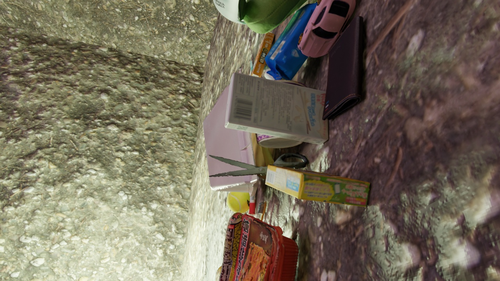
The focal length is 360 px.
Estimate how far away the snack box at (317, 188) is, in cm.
46.9
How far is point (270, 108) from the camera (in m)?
0.54
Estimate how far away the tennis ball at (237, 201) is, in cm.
90.9
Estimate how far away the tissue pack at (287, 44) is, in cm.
63.7
